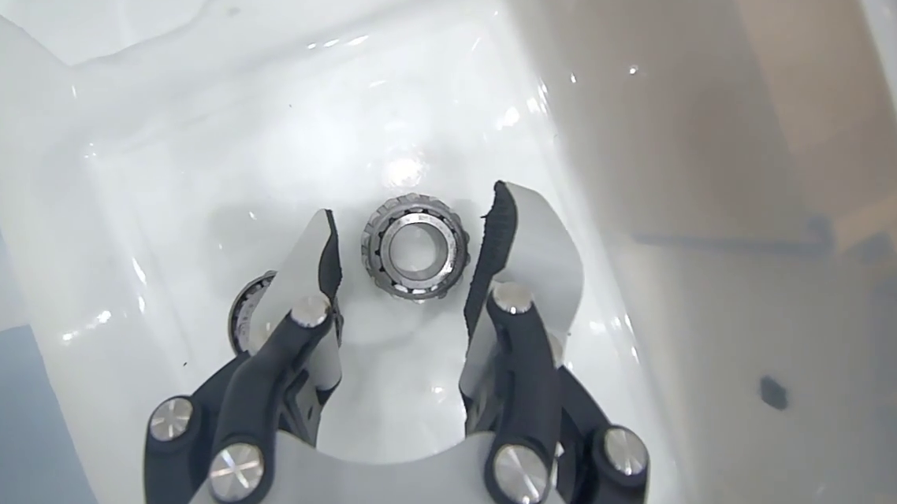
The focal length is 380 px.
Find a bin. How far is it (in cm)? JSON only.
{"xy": [613, 50], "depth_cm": 10.4}
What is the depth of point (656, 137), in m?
0.101
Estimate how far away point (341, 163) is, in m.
0.139
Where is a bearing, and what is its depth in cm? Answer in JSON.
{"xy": [415, 257], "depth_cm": 13.5}
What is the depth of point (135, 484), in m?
0.136
